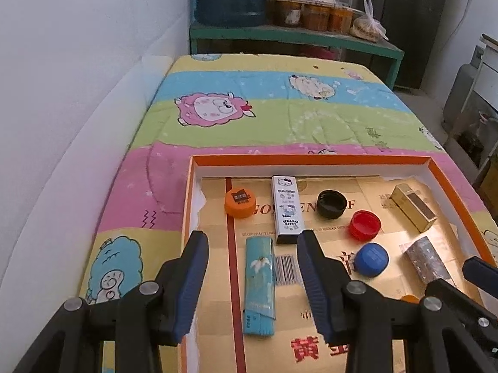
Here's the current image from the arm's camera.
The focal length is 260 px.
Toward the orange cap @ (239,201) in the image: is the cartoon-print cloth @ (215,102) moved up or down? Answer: down
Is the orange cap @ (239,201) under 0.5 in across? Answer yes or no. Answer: no
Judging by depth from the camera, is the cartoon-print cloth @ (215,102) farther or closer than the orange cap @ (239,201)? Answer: farther
